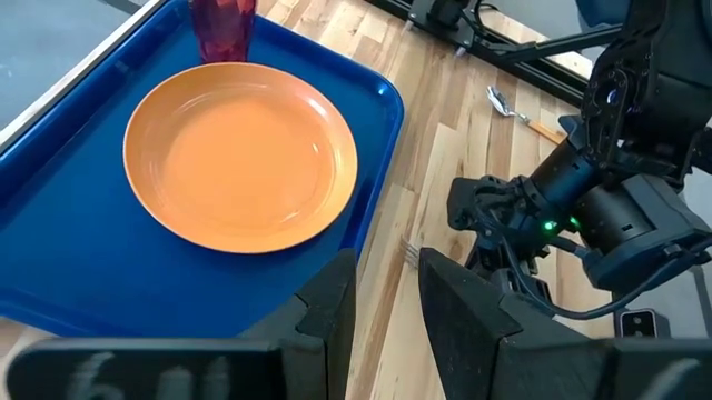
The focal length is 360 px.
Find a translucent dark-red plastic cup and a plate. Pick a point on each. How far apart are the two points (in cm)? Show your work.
Translucent dark-red plastic cup: pixel (228, 38), depth ~ 44.0 cm
Plate: pixel (240, 161), depth ~ 42.4 cm
Difference across the image ~ 15.6 cm
Depth difference = 44.0 - 42.4 = 1.6 cm
Straight-line distance = sqrt(difference across the image**2 + depth difference**2) = sqrt(15.6**2 + 1.6**2) = 15.7 cm
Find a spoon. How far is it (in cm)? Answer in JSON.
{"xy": [495, 96], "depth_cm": 62.8}
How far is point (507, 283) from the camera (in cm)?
31.3
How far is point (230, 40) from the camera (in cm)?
44.4
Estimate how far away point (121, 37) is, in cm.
43.6
